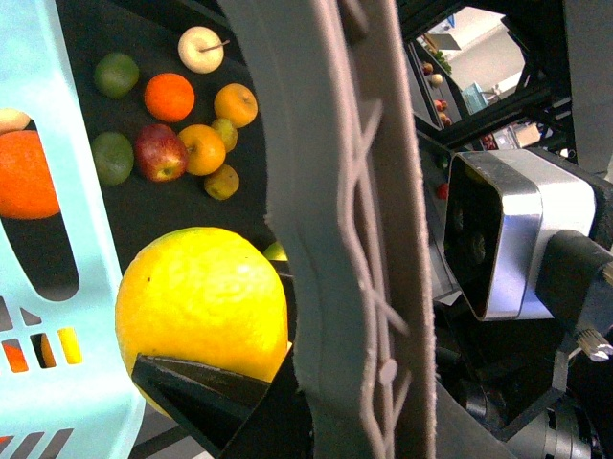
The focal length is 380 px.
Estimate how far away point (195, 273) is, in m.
0.113
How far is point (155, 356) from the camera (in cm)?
11.4
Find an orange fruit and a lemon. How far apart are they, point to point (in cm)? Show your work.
Orange fruit: pixel (169, 93), depth ≈ 59.5 cm
Lemon: pixel (201, 296), depth ≈ 11.1 cm
Gap in the image plane ≈ 30.1 cm
Depth gap = 59.5 - 11.1 = 48.4 cm
Distance = √(gap in the image plane² + depth gap²) = √(30.1² + 48.4²) = 57.0 cm
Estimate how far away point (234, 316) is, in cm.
11.2
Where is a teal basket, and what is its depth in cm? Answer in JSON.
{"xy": [79, 410], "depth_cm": 23.2}
